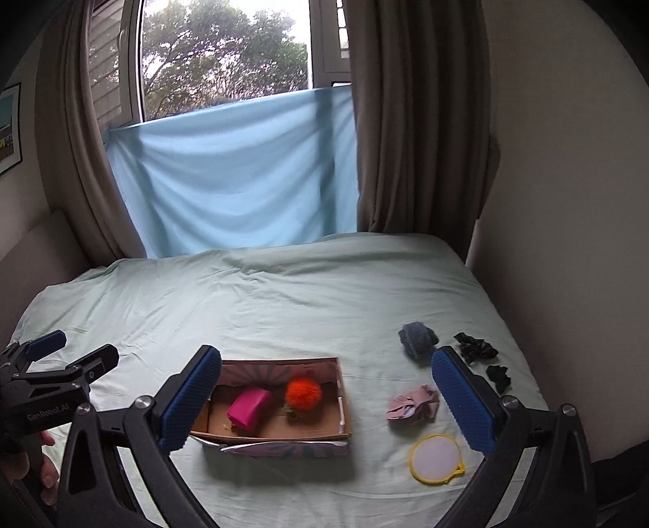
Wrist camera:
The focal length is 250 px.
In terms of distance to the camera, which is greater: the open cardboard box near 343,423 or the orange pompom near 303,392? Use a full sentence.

Between the open cardboard box near 343,423 and the orange pompom near 303,392, the one lying at greater depth is the orange pompom.

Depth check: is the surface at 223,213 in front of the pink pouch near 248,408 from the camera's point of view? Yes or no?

no

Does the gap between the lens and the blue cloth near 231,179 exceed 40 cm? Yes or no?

yes

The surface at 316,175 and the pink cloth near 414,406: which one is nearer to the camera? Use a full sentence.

Depth-wise, of the surface at 316,175 and the pink cloth near 414,406, the nearer is the pink cloth near 414,406.

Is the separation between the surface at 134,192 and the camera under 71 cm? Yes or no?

no

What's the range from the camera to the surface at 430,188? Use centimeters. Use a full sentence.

Measured from the camera, the surface at 430,188 is 90.3 cm away.

